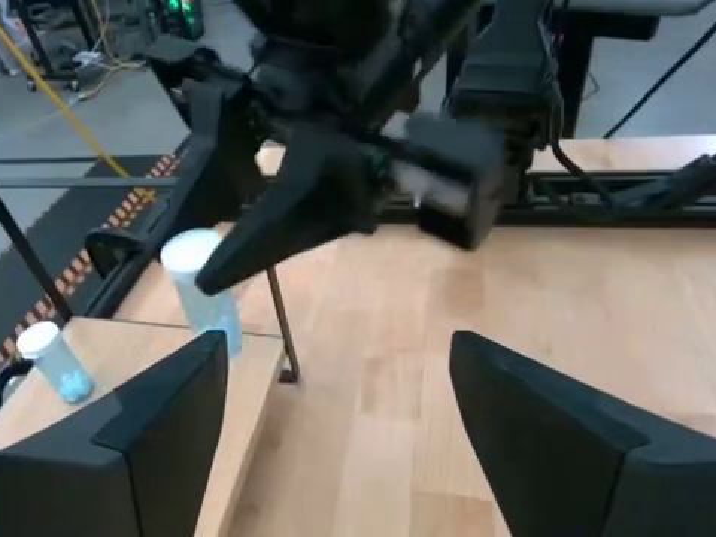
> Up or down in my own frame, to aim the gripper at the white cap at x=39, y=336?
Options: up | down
down
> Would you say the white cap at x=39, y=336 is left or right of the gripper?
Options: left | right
left
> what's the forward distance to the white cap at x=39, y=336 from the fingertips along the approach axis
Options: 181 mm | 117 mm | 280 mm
181 mm
